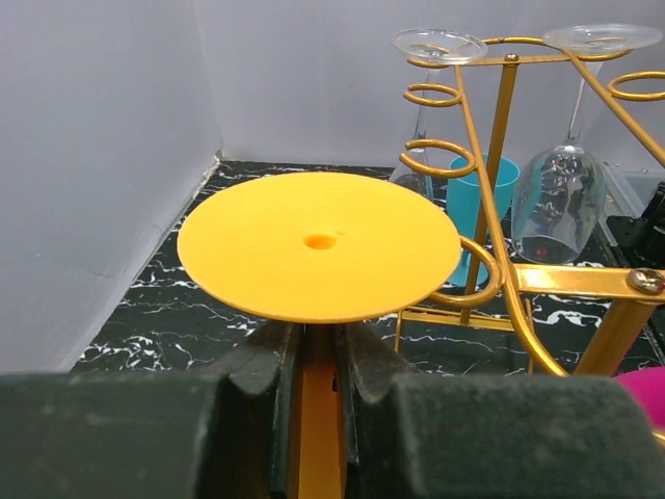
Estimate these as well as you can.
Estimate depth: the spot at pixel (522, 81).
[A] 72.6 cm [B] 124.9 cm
A
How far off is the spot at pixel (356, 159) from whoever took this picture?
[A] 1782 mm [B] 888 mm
B
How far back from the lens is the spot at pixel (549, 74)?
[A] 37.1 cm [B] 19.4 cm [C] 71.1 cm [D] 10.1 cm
C
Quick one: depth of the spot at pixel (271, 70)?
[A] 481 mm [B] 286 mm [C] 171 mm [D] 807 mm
D
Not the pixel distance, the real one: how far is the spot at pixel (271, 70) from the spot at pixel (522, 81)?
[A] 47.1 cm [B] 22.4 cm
A
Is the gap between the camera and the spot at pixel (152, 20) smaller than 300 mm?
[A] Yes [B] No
B
